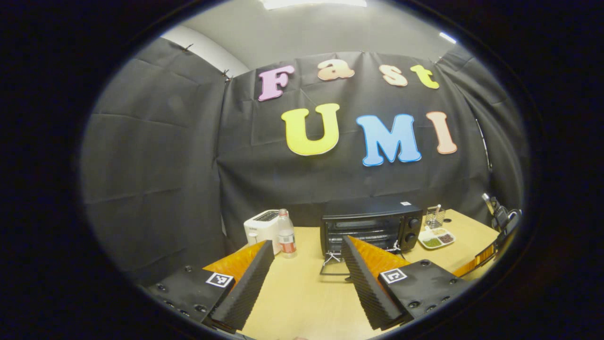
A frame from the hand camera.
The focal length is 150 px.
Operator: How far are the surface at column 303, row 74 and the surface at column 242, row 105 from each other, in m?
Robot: around 0.535 meters
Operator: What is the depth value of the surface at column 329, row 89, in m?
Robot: around 0.859 meters
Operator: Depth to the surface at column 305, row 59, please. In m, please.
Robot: around 0.936 meters
